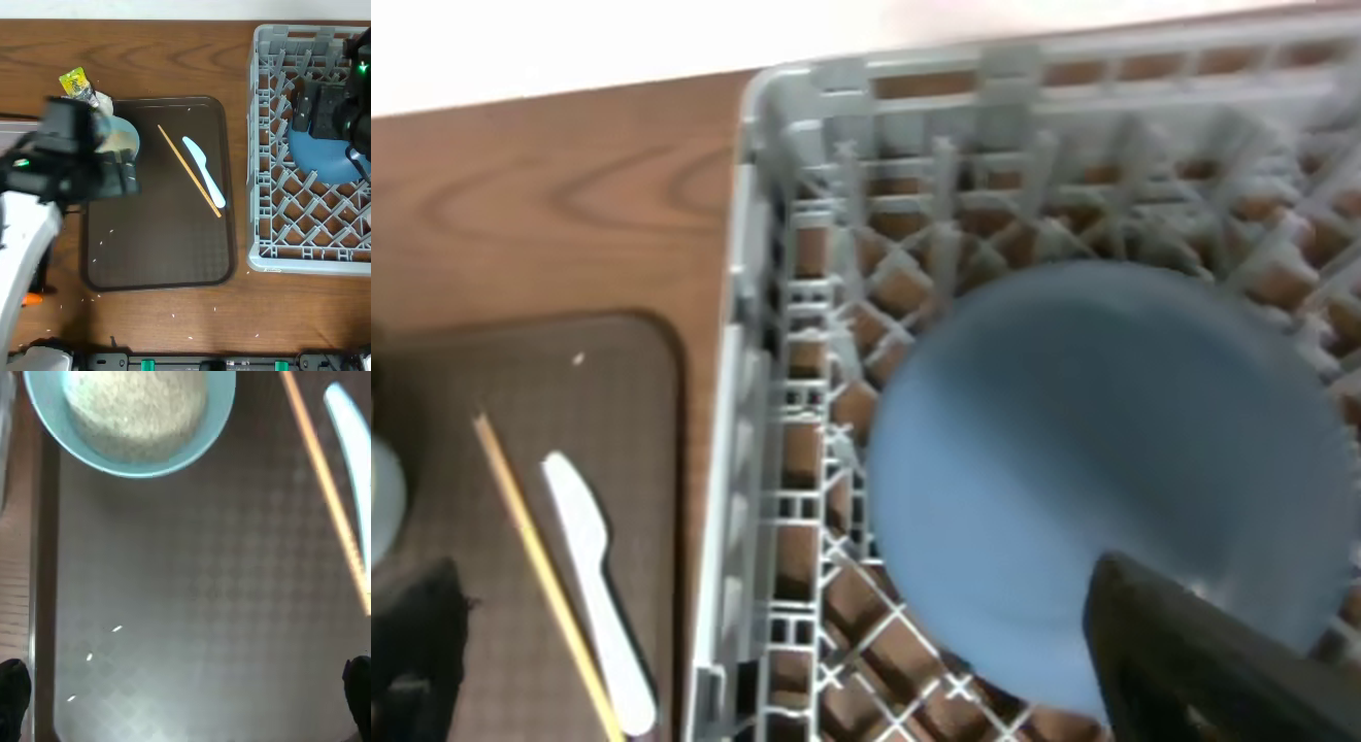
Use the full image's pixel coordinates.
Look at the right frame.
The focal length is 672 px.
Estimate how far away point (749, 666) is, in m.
0.356
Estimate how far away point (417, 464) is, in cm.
45.6
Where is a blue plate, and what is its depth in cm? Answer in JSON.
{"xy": [1097, 475], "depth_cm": 25.0}
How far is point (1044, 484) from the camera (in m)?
0.258
